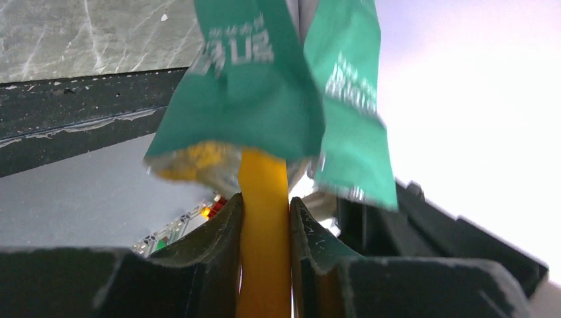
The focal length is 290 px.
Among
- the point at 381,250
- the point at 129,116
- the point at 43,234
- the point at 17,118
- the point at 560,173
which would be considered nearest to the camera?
the point at 381,250

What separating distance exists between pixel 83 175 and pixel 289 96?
41.7 centimetres

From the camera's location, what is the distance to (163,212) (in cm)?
72.4

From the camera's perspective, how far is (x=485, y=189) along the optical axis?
640 millimetres

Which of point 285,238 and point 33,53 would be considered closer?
point 285,238

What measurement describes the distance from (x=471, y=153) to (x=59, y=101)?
743 mm

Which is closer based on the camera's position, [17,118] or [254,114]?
[254,114]

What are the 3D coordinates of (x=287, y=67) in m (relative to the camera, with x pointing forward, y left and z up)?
(0.125, -0.003, 0.041)

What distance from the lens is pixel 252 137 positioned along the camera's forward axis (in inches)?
4.80

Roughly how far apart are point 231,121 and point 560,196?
75.1 cm

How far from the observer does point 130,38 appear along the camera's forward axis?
32.8 centimetres

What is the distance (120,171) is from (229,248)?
18.05 inches

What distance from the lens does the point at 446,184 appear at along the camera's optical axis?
679mm

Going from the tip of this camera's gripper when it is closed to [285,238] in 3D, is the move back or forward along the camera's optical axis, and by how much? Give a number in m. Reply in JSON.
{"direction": "back", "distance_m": 0.032}

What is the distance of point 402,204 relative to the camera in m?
0.159

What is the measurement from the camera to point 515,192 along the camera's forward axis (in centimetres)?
61.2

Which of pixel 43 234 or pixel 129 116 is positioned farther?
pixel 43 234

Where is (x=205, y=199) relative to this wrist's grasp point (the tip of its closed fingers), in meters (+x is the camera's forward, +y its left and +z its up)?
(0.753, 0.229, -0.105)

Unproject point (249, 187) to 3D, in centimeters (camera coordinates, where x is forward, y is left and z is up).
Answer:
(12.4, 1.3, -1.1)

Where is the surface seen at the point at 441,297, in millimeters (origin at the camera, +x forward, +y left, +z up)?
(31, -18, -15)

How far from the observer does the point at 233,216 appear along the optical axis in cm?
10.4

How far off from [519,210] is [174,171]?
0.762m

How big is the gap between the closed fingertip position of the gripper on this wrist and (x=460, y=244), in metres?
0.109

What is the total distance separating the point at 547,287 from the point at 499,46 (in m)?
0.564

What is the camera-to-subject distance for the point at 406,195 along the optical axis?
6.30 inches

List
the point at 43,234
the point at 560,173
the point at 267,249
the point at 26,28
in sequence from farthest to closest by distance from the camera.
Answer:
the point at 560,173 > the point at 43,234 > the point at 26,28 > the point at 267,249

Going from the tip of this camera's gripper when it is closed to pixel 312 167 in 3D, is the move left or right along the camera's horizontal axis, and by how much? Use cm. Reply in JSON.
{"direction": "right", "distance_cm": 1.9}
